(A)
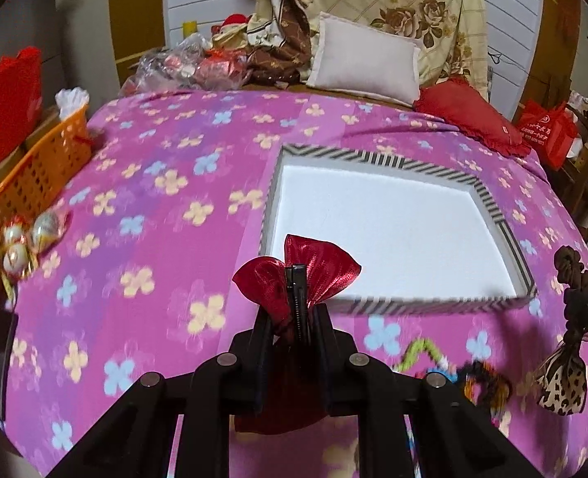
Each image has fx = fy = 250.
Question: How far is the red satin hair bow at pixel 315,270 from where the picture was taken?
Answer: Around 4.8 inches

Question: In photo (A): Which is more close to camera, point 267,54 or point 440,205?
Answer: Point 440,205

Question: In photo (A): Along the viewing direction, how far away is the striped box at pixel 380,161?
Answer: Around 13.1 inches

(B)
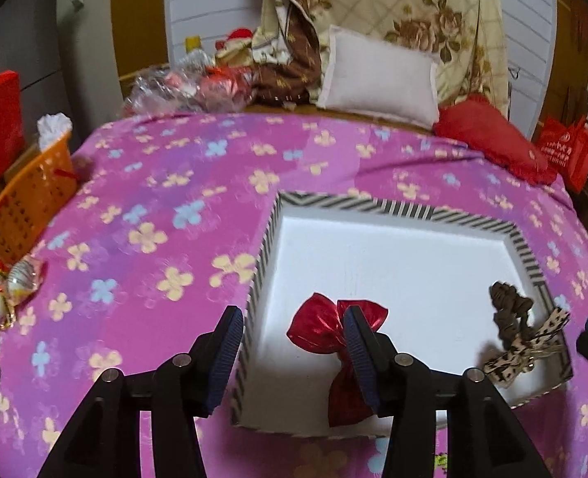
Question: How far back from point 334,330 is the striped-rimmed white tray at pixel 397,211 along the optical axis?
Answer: Around 3.3 inches

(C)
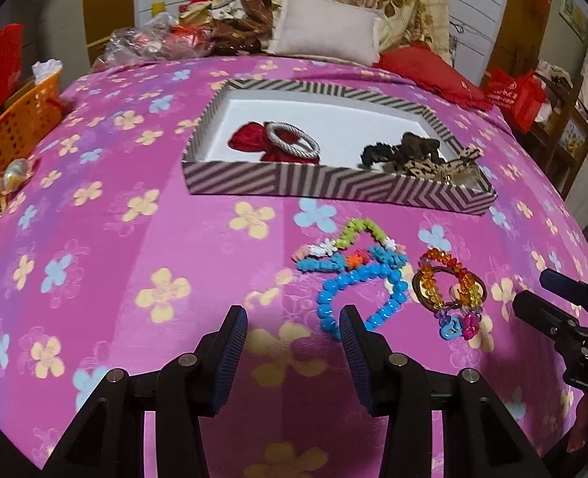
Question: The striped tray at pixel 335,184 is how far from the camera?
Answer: Around 8.0 inches

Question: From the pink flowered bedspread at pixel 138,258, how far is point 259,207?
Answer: Around 4.2 inches

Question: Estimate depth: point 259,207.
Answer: Around 8.1 inches

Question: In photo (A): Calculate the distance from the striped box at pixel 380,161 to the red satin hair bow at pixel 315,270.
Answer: Around 10.6 inches

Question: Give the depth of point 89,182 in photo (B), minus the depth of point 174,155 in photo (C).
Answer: 4.6 inches

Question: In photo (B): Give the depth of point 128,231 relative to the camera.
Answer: Around 10.3 inches

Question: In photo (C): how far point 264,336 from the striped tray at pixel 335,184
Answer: Around 5.1 inches

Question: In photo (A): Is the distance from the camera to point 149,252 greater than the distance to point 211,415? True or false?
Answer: True

